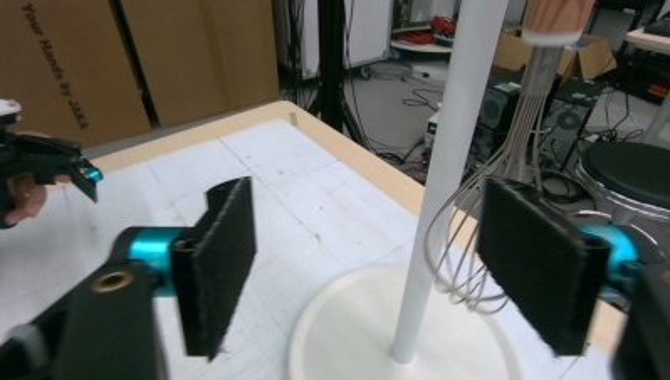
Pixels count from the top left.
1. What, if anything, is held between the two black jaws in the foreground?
Nothing, the jaws are open.
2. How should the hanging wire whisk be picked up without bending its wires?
Grip it gently by its handle.
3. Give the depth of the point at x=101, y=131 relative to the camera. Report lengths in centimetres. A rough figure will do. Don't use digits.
one hundred seventy-eight centimetres
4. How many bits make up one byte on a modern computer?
Eight bits
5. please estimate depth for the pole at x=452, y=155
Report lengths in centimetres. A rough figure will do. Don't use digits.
twenty centimetres
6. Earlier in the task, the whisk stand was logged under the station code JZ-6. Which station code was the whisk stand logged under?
The whisk stand was logged under station code JZ-6.
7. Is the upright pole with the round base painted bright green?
No, it is white.
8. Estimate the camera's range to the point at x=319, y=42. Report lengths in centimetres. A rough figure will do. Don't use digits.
one hundred forty-six centimetres
